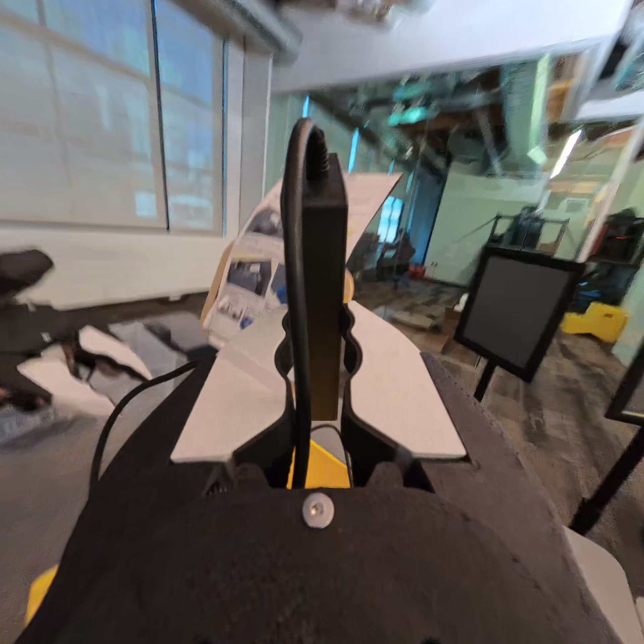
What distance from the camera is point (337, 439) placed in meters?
0.54

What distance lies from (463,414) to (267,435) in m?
0.05

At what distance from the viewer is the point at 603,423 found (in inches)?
79.22

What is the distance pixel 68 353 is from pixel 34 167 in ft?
9.61

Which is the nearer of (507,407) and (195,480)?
(195,480)

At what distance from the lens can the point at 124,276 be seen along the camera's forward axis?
2743 mm

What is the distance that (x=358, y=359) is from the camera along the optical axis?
94 millimetres

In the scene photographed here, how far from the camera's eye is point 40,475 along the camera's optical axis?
1.297 feet

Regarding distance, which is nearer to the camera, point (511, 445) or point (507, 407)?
point (511, 445)

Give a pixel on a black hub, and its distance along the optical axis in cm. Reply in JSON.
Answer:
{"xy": [324, 278], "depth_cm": 10.4}

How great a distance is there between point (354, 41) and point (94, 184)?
2675 mm

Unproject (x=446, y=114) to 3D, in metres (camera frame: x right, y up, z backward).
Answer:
(2.055, 3.415, -4.456)

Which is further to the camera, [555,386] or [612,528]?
[555,386]

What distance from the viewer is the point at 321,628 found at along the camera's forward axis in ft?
0.12

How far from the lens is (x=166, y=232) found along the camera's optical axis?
3000mm

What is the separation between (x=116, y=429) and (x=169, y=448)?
0.56 metres

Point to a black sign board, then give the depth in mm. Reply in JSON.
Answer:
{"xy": [516, 313], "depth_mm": 713}

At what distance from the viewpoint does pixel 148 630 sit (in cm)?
3.8

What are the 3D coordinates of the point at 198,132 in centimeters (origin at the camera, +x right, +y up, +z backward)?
(-135.7, 208.3, -296.7)
